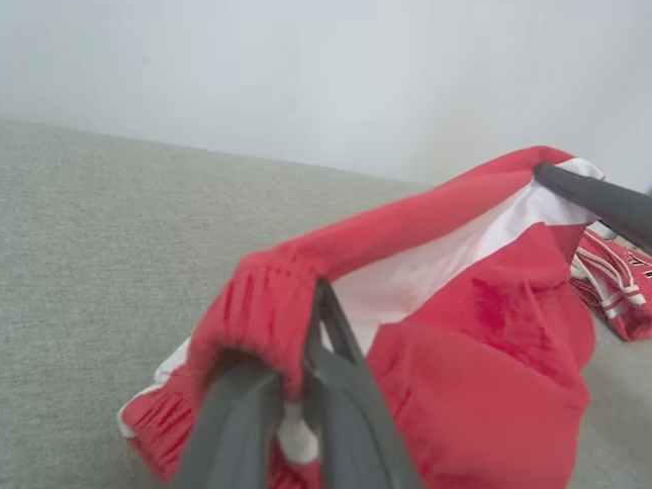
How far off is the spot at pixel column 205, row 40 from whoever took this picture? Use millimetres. around 483 mm
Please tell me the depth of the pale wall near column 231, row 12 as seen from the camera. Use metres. around 0.479 m
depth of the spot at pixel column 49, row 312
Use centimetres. around 16.9 cm
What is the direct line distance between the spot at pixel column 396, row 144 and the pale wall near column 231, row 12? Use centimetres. around 31.9 cm
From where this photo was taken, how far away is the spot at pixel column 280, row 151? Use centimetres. around 61.6 cm
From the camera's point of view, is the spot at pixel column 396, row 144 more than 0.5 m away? yes
